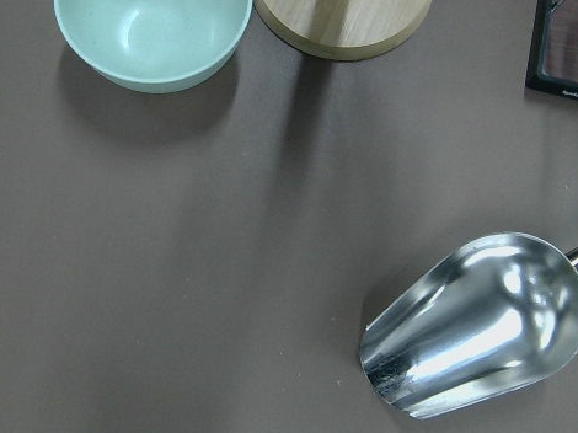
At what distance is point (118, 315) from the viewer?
0.387 m

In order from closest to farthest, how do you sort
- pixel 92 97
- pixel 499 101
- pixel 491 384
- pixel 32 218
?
1. pixel 491 384
2. pixel 32 218
3. pixel 92 97
4. pixel 499 101

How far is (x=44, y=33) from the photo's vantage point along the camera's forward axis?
1.419ft

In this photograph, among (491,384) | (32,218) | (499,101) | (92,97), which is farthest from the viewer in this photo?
(499,101)

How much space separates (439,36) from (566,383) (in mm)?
275

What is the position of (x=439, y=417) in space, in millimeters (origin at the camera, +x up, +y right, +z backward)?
(-136, 102, -389)

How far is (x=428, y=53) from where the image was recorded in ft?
1.495

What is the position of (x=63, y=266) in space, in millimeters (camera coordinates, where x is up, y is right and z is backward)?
(-35, -158, -392)

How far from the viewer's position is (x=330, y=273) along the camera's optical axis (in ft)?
1.335

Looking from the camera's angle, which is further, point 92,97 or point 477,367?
point 92,97

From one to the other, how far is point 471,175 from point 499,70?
0.092 m

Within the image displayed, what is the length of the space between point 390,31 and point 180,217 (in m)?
0.216

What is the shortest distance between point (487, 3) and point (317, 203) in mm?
221

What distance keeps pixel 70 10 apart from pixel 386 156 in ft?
0.814

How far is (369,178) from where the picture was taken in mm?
427

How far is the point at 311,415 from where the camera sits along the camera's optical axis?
38.3 cm

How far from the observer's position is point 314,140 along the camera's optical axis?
1.412 ft

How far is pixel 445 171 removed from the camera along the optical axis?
433mm

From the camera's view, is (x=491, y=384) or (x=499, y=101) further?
(x=499, y=101)

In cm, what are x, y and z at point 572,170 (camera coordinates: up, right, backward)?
(3.5, 21.4, -44.2)

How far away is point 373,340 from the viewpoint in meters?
0.383

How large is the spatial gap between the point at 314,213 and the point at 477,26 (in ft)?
0.676
